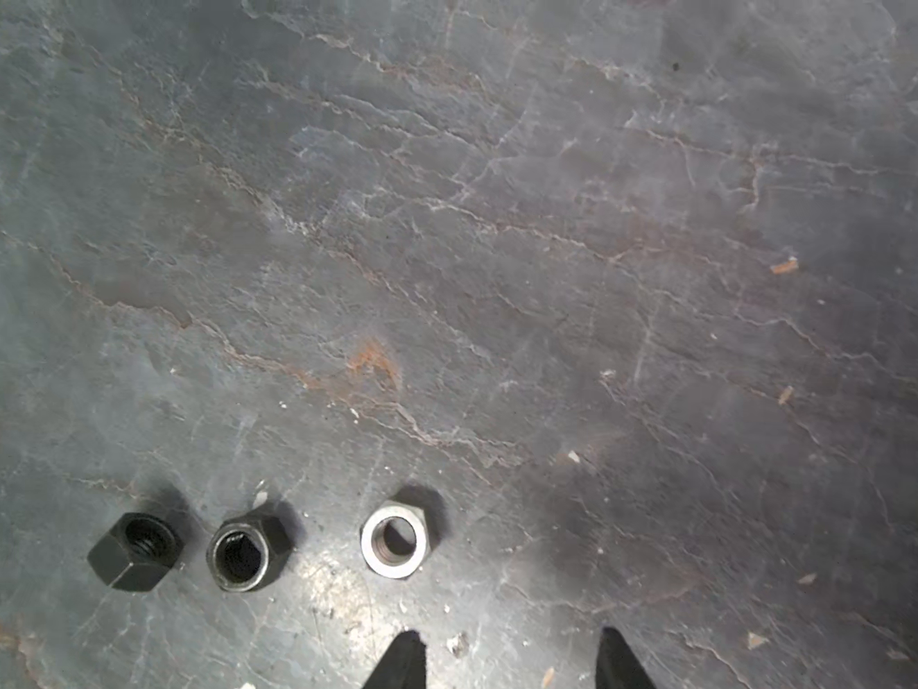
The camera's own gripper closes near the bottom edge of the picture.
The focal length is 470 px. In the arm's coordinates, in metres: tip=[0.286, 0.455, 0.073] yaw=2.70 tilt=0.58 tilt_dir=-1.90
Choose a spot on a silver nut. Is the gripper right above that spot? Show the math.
Silver nut: at (394, 536)
Where the gripper would land: (518, 585)
Gap right in the image ≈ -0.042 m
Gap up in the image ≈ 0.014 m
Image right, in the arm's axes = (cos(yaw), sin(yaw)) = (cos(2.70), sin(2.70)) = (-0.904, 0.427)
Image up, in the arm's axes = (-sin(yaw), cos(yaw)) = (-0.427, -0.904)
Move = gap right × image right + gap up × image up = -0.042 × (-0.904, 0.427) + 0.014 × (-0.427, -0.904) = (0.032, -0.031) m
Goal = tip + move = (0.286, 0.455) + (0.032, -0.031) = (0.318, 0.424) m
Length of the move = √(0.032² + (-0.031)²) = 0.045 m
Lined up (within 0.02 m)? 0.045 ≥ 0.02, so no
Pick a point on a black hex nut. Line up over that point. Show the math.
Black hex nut: at (135, 553)
Where the gripper would land: (518, 585)
Gap right in the image ≈ -0.116 m
Gap up in the image ≈ 0.012 m
Image right, in the arm's axes = (cos(yaw), sin(yaw)) = (cos(2.70), sin(2.70)) = (-0.904, 0.427)
Image up, in the arm's axes = (-sin(yaw), cos(yaw)) = (-0.427, -0.904)
Move = gap right × image right + gap up × image up = -0.116 × (-0.904, 0.427) + 0.012 × (-0.427, -0.904) = (0.100, -0.060) m
Goal = tip + move = (0.286, 0.455) + (0.100, -0.060) = (0.386, 0.395) m
Length of the move = √(0.100² + (-0.060)²) = 0.117 m
Lined up already (within 0.02 m)? 0.117 ≥ 0.02, so no
